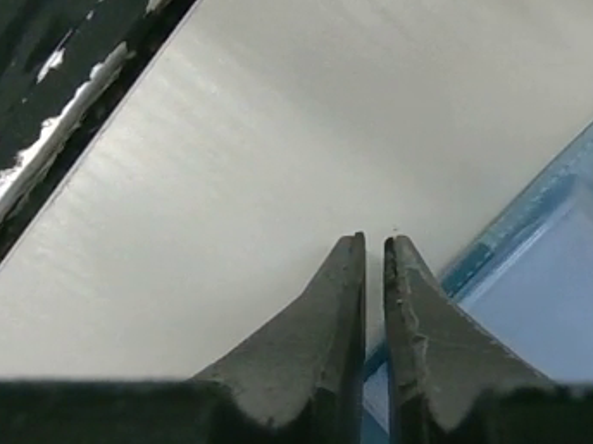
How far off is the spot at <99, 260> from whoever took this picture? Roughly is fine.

6in

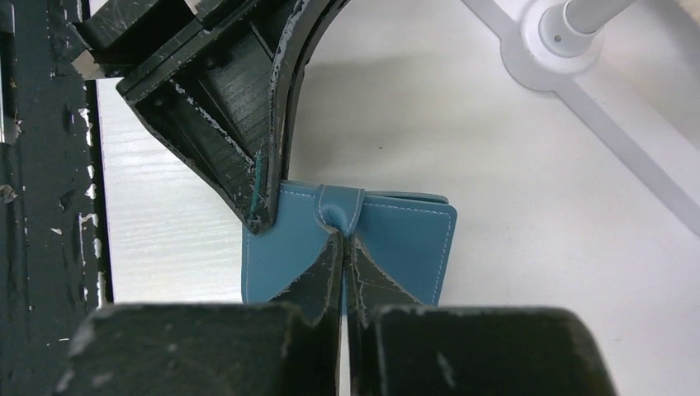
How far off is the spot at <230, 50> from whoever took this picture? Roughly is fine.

6in

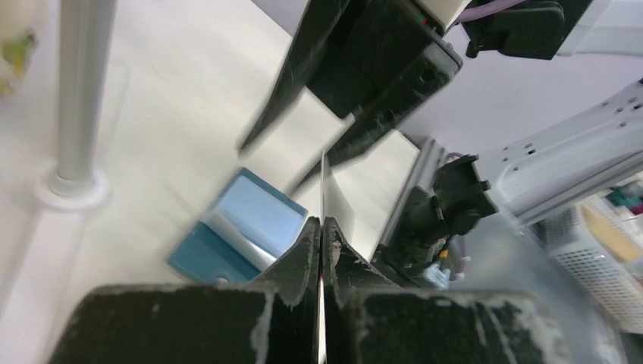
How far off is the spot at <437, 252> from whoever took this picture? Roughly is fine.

21in

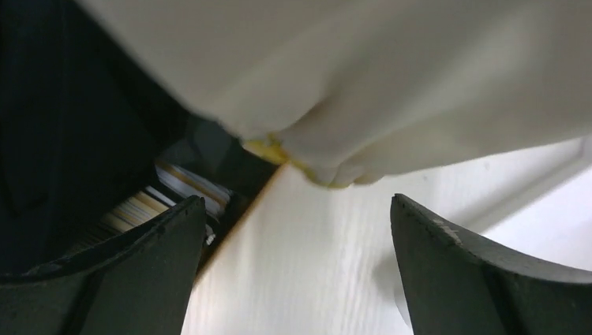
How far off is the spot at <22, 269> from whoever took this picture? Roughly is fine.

6in

